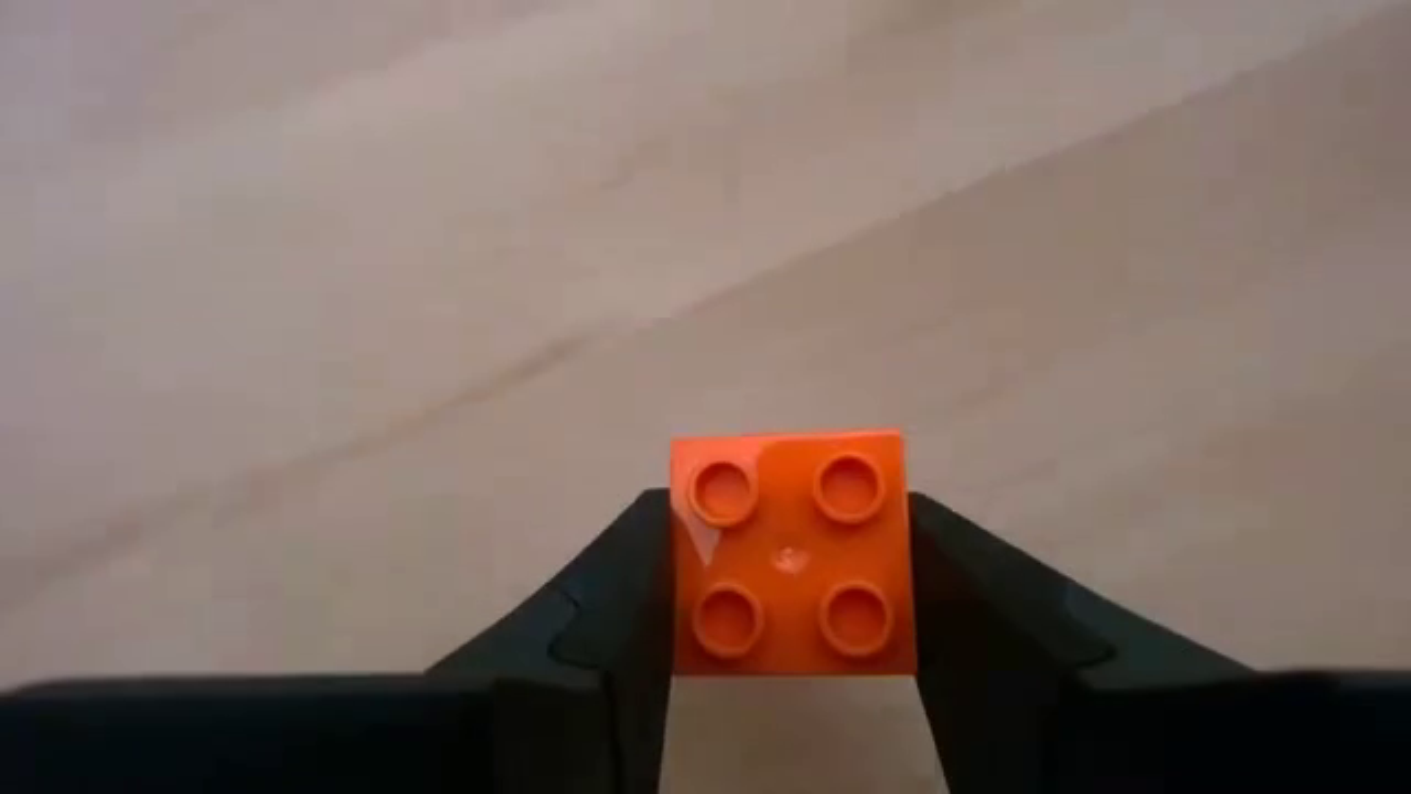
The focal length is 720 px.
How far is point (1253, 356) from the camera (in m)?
0.17
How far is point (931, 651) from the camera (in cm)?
8.3
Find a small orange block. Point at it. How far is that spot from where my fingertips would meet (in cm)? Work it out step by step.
Where the fingertips would meet: pixel (777, 529), depth: about 11.0 cm
Small orange block: pixel (790, 528), depth: about 9.2 cm
Ahead = object depth - fingertip depth = 9.2 - 11.0 = -1.8 cm
Right of the fingertips: about 0.0 cm
Down from the fingertips: about -0.3 cm
Total distance = sqrt(ahead^2 + right^2 + down^2) = sqrt((-1.8)^2 + 0.0^2 + (-0.3)^2) = 1.8 cm
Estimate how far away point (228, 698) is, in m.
0.03
